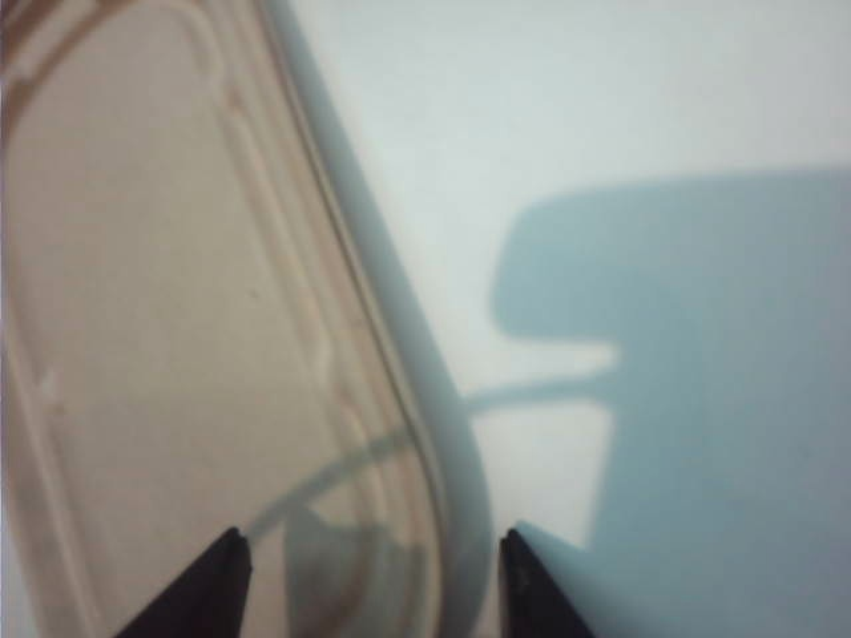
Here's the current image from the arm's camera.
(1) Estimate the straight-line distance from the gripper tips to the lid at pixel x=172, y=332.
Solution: The distance from the fingertips to the lid at pixel x=172, y=332 is 8.4 cm.
